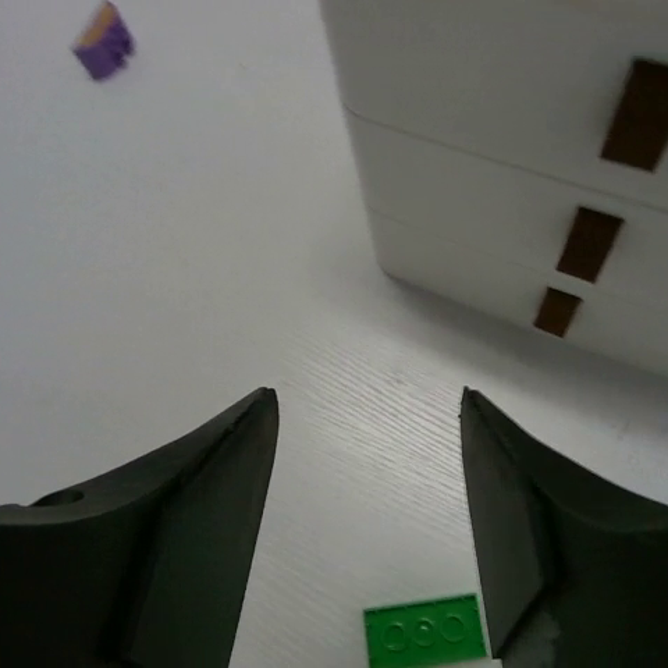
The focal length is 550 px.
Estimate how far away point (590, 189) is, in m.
0.226
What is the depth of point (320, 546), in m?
0.324
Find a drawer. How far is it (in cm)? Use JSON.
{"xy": [512, 82], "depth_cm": 20.0}
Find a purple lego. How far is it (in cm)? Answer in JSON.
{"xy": [105, 45], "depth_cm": 47.4}
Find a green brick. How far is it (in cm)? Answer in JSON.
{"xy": [433, 632], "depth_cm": 29.4}
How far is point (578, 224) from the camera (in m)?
0.243
